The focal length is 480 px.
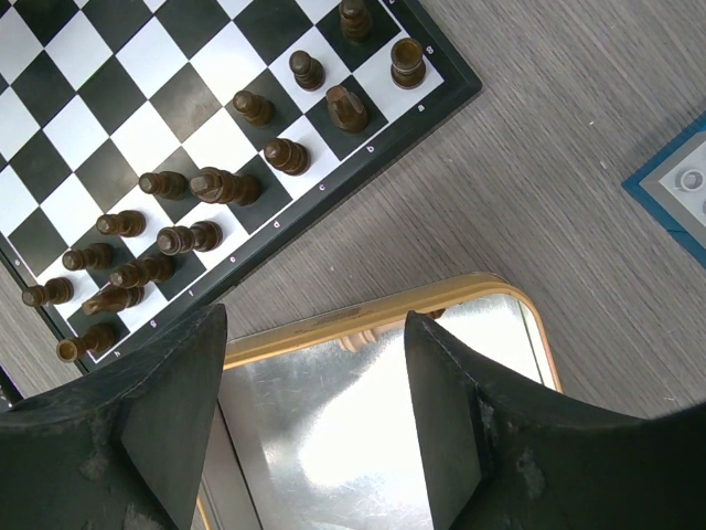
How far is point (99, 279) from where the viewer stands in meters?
0.273

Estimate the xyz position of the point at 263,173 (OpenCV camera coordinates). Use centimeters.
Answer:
(-4.9, -4.9, 25.4)

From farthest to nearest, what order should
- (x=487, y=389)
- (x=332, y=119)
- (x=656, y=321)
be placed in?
1. (x=656, y=321)
2. (x=332, y=119)
3. (x=487, y=389)

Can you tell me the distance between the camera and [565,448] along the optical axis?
5.2 cm

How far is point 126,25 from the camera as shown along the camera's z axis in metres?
0.254

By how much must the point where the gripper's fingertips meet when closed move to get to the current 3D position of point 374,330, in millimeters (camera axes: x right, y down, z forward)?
(24, 19, 114)

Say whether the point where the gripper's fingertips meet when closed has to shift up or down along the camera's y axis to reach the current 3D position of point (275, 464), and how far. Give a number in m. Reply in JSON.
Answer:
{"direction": "down", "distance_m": 0.103}

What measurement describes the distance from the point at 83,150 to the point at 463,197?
21.7 centimetres

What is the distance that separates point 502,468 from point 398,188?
0.205m

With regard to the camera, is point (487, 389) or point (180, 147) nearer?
point (487, 389)

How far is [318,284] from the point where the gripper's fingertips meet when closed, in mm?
125

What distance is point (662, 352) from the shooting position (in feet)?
0.835

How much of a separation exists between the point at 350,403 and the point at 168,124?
18.8 centimetres

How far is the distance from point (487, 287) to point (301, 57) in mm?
134

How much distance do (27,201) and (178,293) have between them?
11.1 centimetres

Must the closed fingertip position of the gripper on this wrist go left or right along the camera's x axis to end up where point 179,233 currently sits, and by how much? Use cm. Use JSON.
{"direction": "left", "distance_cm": 6.9}

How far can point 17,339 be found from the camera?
0.997ft

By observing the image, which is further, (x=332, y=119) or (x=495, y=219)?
(x=495, y=219)

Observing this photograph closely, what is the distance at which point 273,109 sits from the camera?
248mm

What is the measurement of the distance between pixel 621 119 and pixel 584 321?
104 mm

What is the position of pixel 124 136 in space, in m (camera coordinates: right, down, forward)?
(-0.130, -0.073, 0.261)

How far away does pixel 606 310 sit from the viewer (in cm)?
25.6

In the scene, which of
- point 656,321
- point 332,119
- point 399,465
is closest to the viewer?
point 332,119

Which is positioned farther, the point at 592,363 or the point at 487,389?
the point at 592,363

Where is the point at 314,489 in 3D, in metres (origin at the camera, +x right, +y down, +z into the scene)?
(-0.023, 0.135, 0.284)

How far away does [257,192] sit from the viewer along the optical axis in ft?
0.832

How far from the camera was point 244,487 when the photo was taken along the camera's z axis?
0.288 meters
